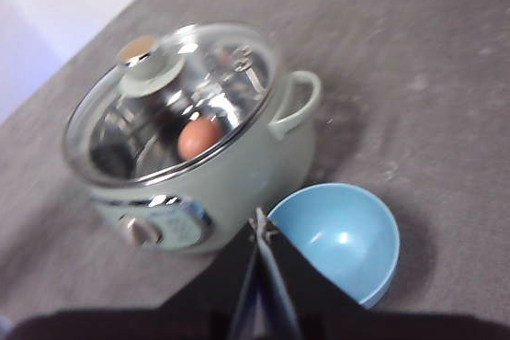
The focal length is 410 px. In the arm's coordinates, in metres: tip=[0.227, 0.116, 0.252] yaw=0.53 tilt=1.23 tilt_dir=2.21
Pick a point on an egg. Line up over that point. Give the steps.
Egg: pixel (199, 137)
Where the gripper would land: below the picture
Error right in the picture ~ -0.114 m
Error up in the picture ~ 0.257 m
Picture right, in the arm's axes = (cos(yaw), sin(yaw)) = (cos(0.53), sin(0.53)) = (0.863, 0.506)
Picture up, in the arm's axes = (-sin(yaw), cos(yaw)) = (-0.506, 0.863)
Move = error right * picture right + error up * picture up = -0.114 * (0.863, 0.506) + 0.257 * (-0.506, 0.863) = (-0.228, 0.164) m
Goal = tip + move = (0.227, 0.116) + (-0.228, 0.164) = (-0.001, 0.280) m
Length of the move = sqrt((-0.228)**2 + 0.164**2) = 0.281 m
Lined up before the move (within 0.02 m)? 0.281 >= 0.02, so no
